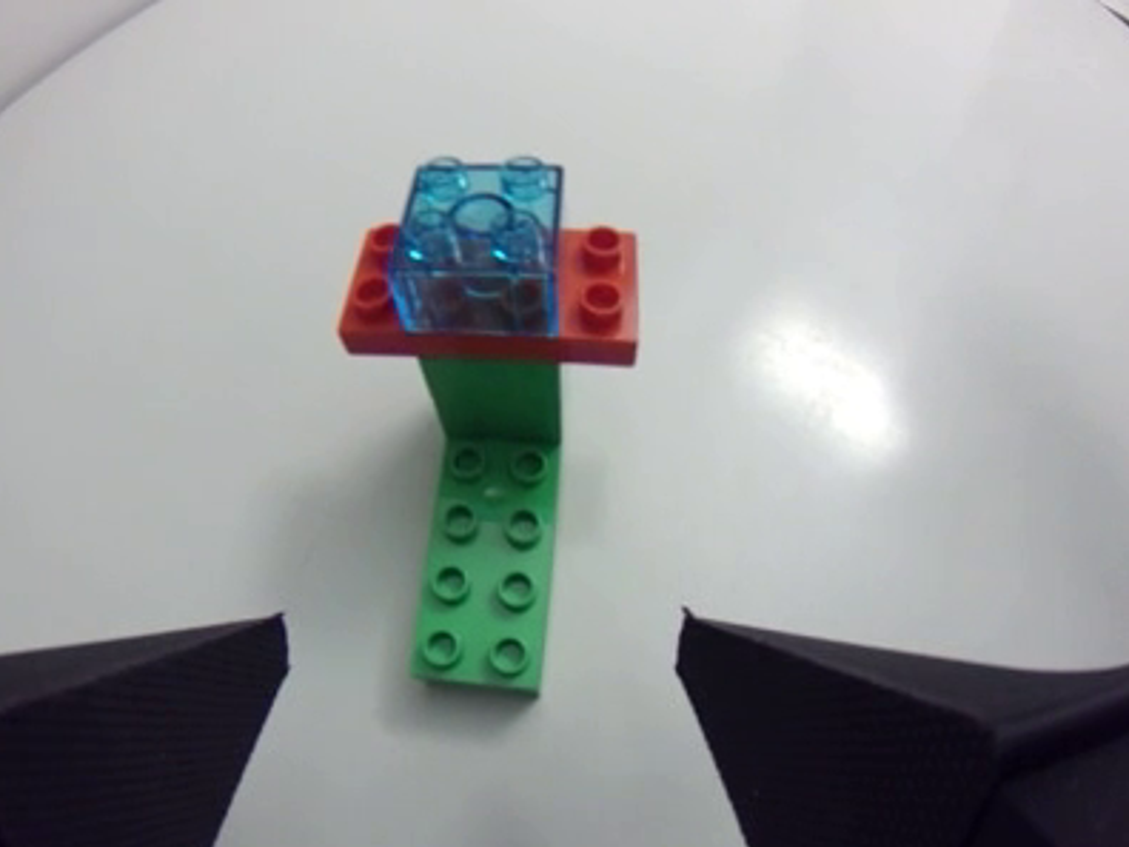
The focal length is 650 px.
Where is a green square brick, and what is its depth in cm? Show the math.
Pixel: (486, 588)
Edge pixels: (474, 685), (502, 441)
Apparent size = sqrt((502 - 474)^2 + (685 - 441)^2) = 246 px
True size: about 6.3 cm
Distance from the camera = focal length * true size / apparent size = 650 * 6.3 / 246 = 16.6 cm
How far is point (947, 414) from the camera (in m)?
0.177
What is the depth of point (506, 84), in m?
0.271
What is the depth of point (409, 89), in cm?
27.8
